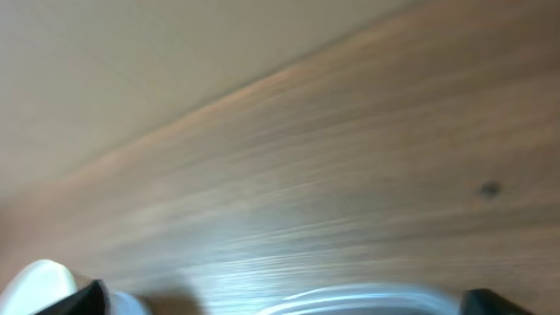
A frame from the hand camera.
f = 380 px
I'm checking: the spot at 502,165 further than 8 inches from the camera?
Yes.
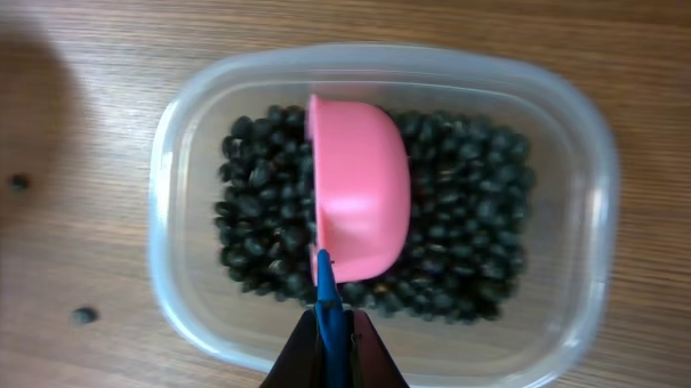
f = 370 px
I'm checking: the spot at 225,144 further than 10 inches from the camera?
No.
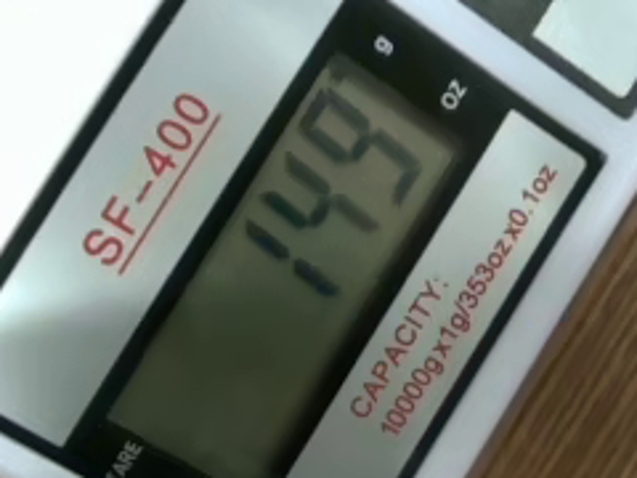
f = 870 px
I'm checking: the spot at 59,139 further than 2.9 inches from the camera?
Yes.
